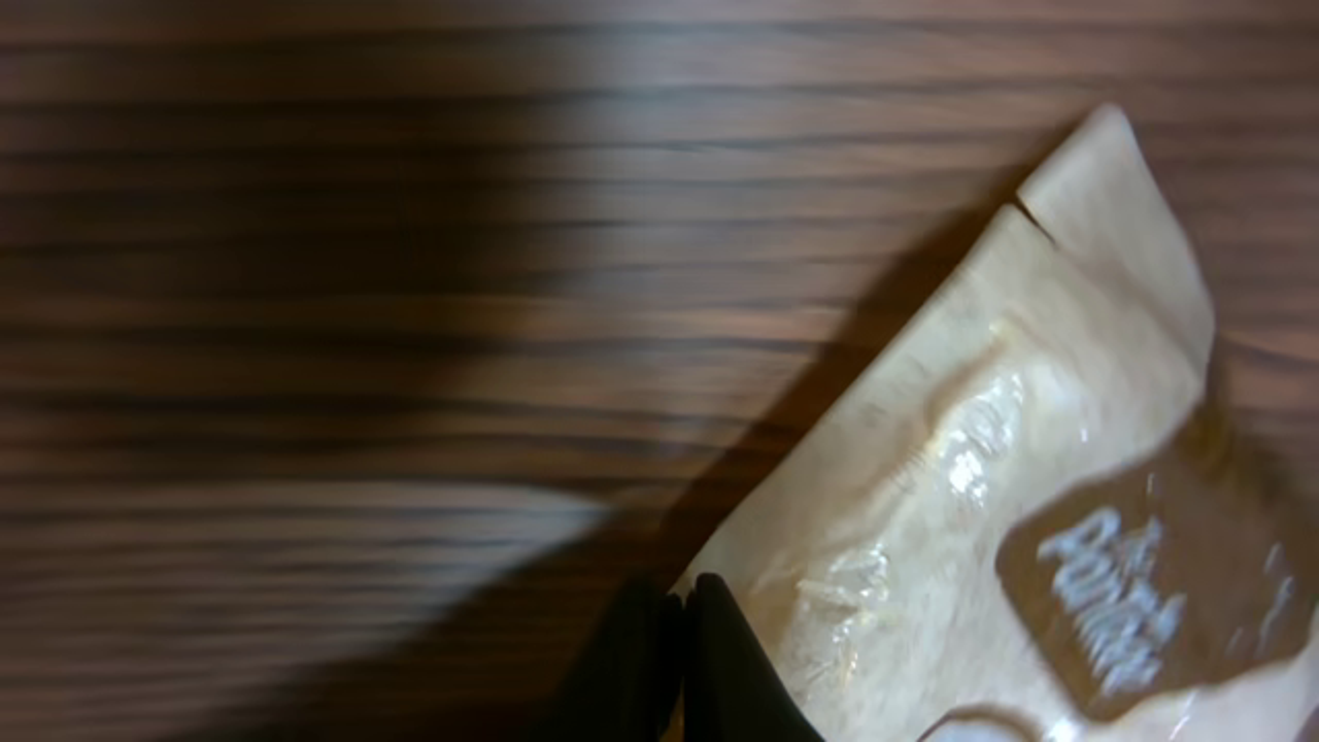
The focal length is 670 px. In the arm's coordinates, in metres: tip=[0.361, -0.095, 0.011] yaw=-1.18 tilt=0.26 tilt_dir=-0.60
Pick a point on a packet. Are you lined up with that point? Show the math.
Packet: at (1015, 559)
Going straight down, the gripper lands at: (633, 539)
Offset right in the picture ≈ 0.070 m
Offset up in the picture ≈ -0.008 m
Picture right, in the arm's axes = (cos(yaw), sin(yaw)) = (cos(-1.18), sin(-1.18)) = (0.381, -0.925)
Picture up, in the arm's axes = (-sin(yaw), cos(yaw)) = (0.925, 0.381)
Move = offset right × picture right + offset up × picture up = 0.070 × (0.381, -0.925) + (-0.008) × (0.925, 0.381) = (0.019, -0.068) m
Target = tip + move = (0.361, -0.095) + (0.019, -0.068) = (0.380, -0.163) m
Length of the move = √(0.019² + (-0.068)²) = 0.071 m
Lined up (within 0.02 m)? 0.071 ≥ 0.02, so no
